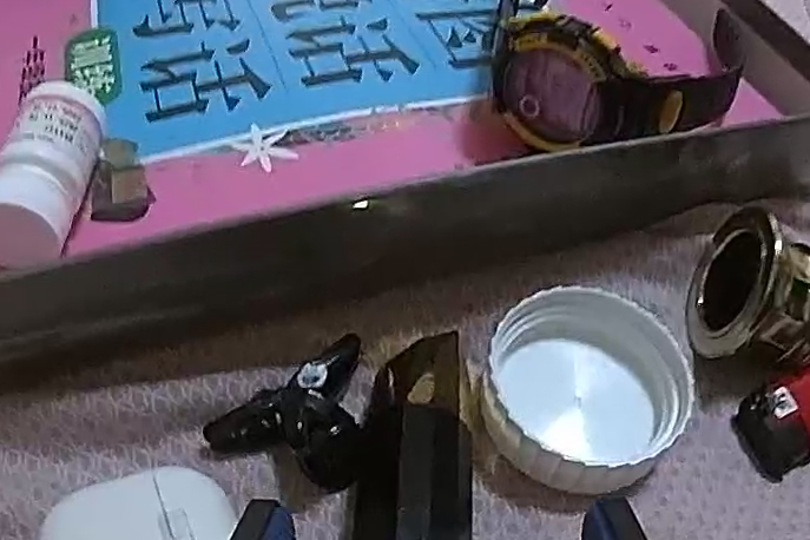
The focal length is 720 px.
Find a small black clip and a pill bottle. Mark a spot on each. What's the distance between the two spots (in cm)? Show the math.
Small black clip: pixel (292, 413), depth ≈ 15.6 cm
Pill bottle: pixel (39, 171), depth ≈ 15.3 cm
Difference across the image ≈ 8.6 cm
Depth difference = 15.6 − 15.3 = 0.3 cm
Distance = √(difference across the image² + depth difference²) = √(8.6² + 0.3²) = 8.6 cm
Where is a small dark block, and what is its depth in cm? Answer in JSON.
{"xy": [119, 189], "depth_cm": 18.3}
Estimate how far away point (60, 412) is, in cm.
15.0
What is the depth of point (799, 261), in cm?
17.6
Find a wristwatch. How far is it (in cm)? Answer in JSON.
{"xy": [558, 83], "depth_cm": 18.9}
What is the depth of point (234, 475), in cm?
15.5
